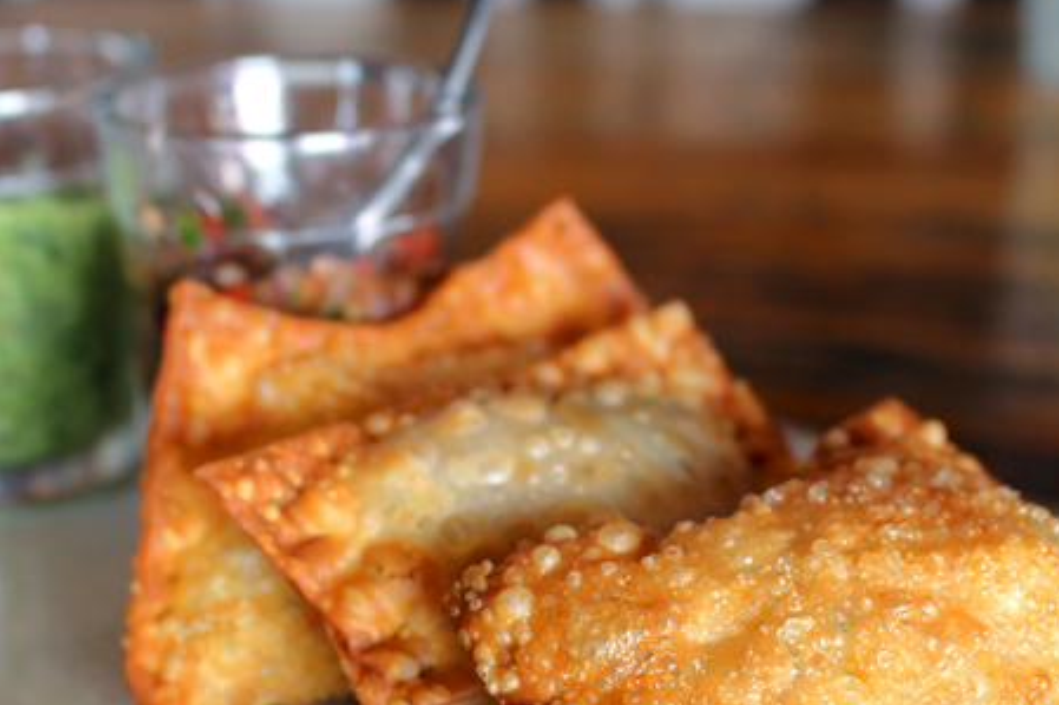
Please report the distance between the lens and the golden fried pastry at x=472, y=508.
I'd say 31.4 cm.
